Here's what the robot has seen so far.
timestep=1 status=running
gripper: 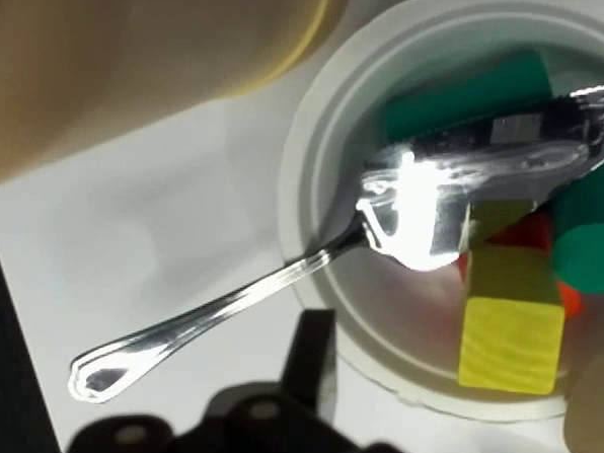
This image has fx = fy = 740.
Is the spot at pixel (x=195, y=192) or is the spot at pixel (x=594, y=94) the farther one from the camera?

Looks like the spot at pixel (x=195, y=192).

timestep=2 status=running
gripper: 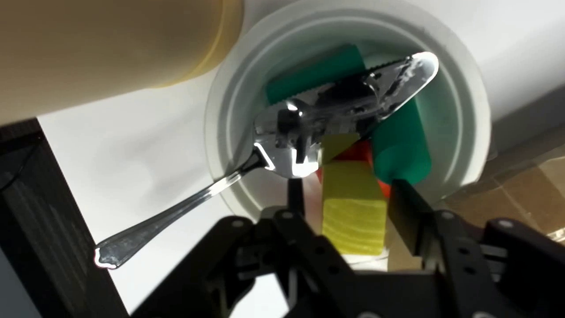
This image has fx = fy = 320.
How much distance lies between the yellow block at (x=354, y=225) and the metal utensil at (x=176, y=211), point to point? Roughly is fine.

It's about 98 millimeters.

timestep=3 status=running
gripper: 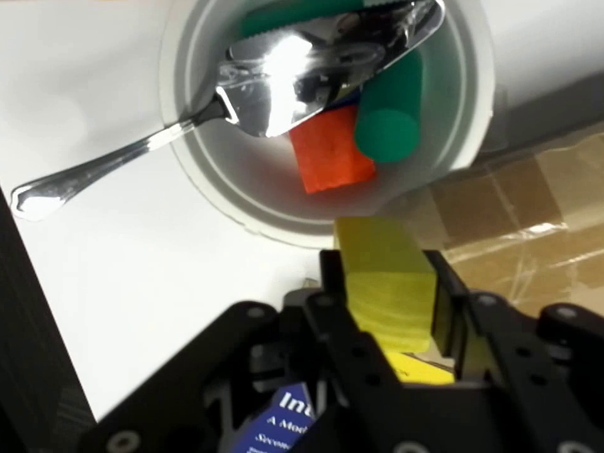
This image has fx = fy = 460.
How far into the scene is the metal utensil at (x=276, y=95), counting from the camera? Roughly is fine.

Depth: 221 millimeters.

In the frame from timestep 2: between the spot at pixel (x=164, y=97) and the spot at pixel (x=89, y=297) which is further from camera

The more distant is the spot at pixel (x=89, y=297).

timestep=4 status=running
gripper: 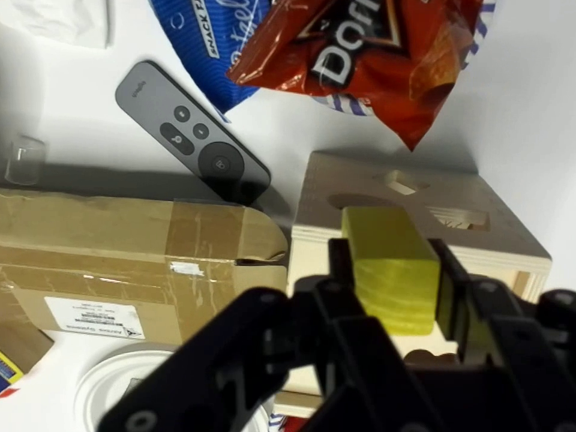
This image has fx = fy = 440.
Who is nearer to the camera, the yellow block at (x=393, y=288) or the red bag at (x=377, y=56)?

Closer: the yellow block

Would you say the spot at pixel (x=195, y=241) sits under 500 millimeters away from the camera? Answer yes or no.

Yes

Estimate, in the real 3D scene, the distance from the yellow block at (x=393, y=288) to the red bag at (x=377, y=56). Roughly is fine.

Around 151 millimeters, point to point.

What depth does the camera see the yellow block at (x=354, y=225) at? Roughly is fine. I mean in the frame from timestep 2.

150 millimeters.

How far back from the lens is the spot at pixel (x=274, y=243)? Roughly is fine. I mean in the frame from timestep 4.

Approximately 328 millimeters.

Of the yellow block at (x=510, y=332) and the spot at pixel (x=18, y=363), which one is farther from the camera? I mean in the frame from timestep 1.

That would be the spot at pixel (x=18, y=363).

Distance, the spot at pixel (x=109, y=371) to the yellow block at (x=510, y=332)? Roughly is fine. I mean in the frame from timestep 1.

Around 142 millimeters, point to point.

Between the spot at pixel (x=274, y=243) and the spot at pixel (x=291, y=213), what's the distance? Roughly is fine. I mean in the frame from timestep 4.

It's about 66 millimeters.

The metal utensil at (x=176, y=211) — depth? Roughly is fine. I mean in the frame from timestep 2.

Looks like 181 millimeters.

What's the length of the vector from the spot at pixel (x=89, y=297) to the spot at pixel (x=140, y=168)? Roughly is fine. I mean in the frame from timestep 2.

I'd say 1568 millimeters.

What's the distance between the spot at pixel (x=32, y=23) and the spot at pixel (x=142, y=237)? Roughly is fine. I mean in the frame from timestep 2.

146 millimeters

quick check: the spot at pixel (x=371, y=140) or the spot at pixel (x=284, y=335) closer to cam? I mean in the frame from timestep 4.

Going with the spot at pixel (x=284, y=335).

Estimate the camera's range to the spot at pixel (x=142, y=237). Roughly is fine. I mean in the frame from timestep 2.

That's 188 millimeters.

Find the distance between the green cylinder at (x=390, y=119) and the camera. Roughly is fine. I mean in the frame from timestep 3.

Around 204 millimeters.

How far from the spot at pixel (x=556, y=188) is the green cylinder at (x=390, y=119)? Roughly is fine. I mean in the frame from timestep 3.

Looks like 81 millimeters.

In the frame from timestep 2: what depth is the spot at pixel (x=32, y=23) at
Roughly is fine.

That's 65 millimeters.

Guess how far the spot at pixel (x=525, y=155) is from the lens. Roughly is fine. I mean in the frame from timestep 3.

Roughly 217 millimeters from the viewpoint.

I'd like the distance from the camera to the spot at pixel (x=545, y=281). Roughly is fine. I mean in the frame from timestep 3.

Maybe 234 millimeters.

